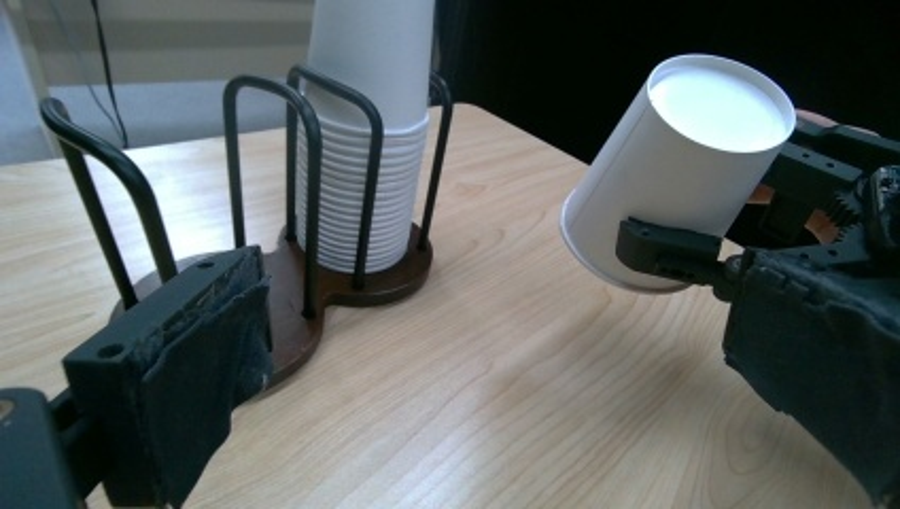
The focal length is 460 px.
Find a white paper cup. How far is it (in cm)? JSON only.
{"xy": [703, 128], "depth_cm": 17.5}
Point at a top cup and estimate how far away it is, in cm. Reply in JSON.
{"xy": [370, 41], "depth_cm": 22.0}
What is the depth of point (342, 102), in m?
0.23
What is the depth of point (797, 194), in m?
0.21
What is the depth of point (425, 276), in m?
0.32
